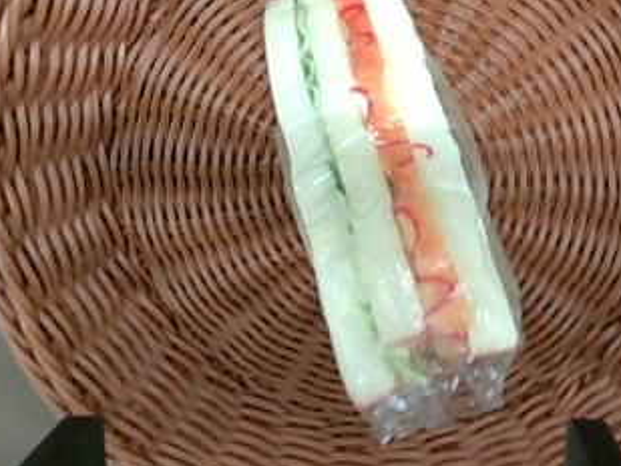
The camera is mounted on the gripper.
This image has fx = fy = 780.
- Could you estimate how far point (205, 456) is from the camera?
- 12.4 inches
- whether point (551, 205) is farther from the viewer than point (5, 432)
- no
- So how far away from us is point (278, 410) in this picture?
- 13.1 inches
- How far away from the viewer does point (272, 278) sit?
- 12.6 inches
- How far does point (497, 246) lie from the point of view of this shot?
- 8.4 inches
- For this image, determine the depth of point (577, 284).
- 11.9 inches
